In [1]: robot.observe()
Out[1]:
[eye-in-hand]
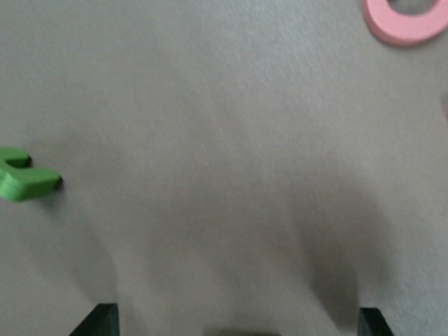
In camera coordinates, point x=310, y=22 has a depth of 5.7 inches.
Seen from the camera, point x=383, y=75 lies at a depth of 5.6 inches.
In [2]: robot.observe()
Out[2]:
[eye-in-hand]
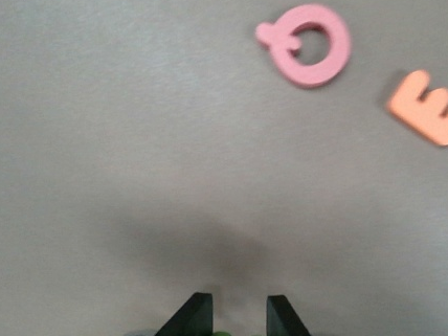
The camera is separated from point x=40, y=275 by 7.2 inches.
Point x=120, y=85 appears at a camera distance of 7.0 inches.
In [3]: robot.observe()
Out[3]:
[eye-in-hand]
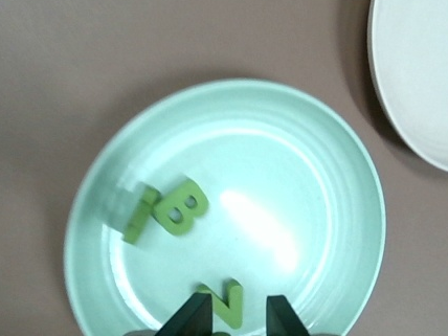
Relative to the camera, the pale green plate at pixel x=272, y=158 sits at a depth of 10.5 inches.
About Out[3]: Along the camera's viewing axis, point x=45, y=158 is 9.3 inches out.
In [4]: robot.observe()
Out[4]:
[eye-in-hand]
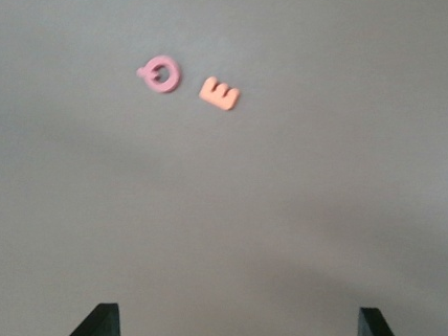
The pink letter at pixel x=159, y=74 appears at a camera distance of 15.6 inches.
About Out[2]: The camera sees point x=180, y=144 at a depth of 7.0 inches.
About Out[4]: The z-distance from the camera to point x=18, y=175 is 17.0 inches.
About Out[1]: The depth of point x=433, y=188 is 5.6 inches.
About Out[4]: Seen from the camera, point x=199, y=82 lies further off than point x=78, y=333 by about 10.3 inches.
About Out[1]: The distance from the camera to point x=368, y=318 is 5.3 inches.
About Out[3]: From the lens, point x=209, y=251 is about 10.3 inches away.
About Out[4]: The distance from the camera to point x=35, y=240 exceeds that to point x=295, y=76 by 2.3 inches.
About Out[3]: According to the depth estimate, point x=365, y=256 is 11.0 inches from the camera.
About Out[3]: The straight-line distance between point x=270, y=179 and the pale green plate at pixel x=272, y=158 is 0.6 inches.
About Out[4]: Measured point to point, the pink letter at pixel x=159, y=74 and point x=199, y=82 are 1.5 inches apart.
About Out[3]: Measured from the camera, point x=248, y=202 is 10.5 inches away.
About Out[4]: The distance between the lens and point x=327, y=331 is 15.4 inches.
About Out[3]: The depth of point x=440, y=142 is 11.9 inches.
